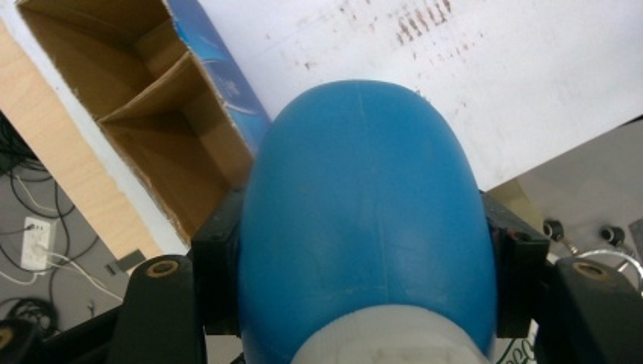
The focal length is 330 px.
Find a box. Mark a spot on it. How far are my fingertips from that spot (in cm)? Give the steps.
Where the fingertips would meet: pixel (349, 204), depth ~ 11.4 cm
Box: pixel (135, 75), depth ~ 37.4 cm
Forward = object depth - fingertip depth = 37.4 - 11.4 = 26.0 cm
Right of the fingertips ~ -22.3 cm
Down from the fingertips ~ -13.1 cm
Distance = sqrt(forward**2 + right**2 + down**2) = sqrt(26.0**2 + (-22.3)**2 + (-13.1)**2) = 36.7 cm
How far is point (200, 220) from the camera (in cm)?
33.1
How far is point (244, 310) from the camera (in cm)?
7.3
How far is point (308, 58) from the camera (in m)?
0.41
